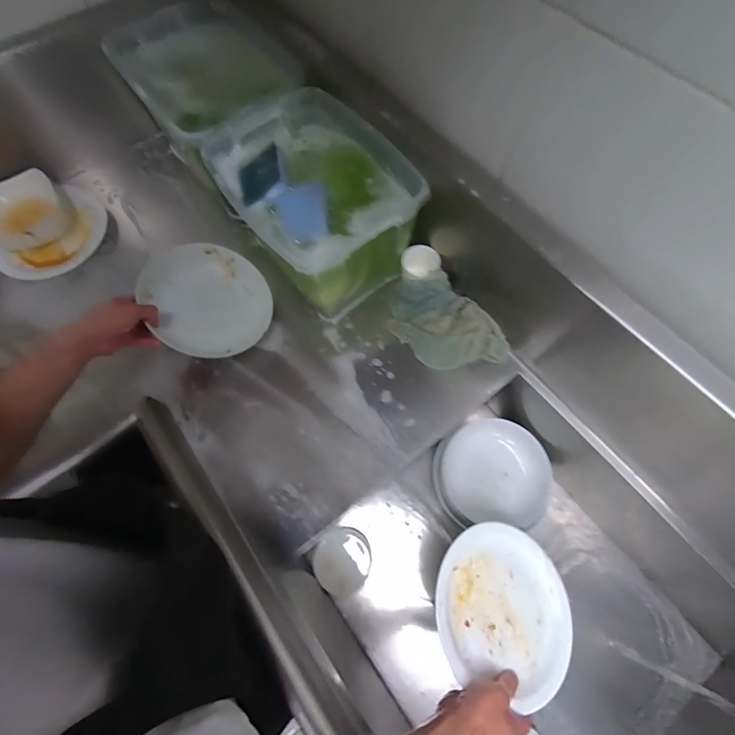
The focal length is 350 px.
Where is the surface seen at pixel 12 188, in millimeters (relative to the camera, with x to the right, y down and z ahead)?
(-702, -354, 695)

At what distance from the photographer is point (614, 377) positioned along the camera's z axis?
583mm

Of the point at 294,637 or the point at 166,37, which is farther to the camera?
the point at 166,37

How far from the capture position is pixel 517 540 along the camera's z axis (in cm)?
57.0

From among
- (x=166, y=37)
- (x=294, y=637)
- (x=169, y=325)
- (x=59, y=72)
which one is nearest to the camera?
(x=294, y=637)

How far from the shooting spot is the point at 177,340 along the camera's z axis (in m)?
0.567

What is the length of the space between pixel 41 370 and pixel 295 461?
0.354 metres

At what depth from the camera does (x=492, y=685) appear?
1.536 ft

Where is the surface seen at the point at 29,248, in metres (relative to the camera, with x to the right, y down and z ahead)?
(-0.679, -0.239, 0.703)

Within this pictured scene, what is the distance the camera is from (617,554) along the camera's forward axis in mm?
691

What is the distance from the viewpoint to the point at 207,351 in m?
0.576

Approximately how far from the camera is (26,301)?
2.309 feet

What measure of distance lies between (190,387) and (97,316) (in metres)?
0.189

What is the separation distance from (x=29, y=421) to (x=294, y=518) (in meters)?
0.362

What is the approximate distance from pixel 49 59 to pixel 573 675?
65.60 inches

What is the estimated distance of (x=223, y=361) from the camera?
0.644 metres

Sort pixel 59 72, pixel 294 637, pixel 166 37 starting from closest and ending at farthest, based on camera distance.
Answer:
pixel 294 637
pixel 166 37
pixel 59 72

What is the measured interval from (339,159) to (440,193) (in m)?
0.187

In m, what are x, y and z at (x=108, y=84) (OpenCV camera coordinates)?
(-0.580, -0.635, 0.786)

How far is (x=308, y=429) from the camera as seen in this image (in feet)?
1.941

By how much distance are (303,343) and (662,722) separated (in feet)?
2.919

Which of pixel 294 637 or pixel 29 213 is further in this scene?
pixel 29 213

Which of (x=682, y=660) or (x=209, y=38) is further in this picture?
(x=209, y=38)
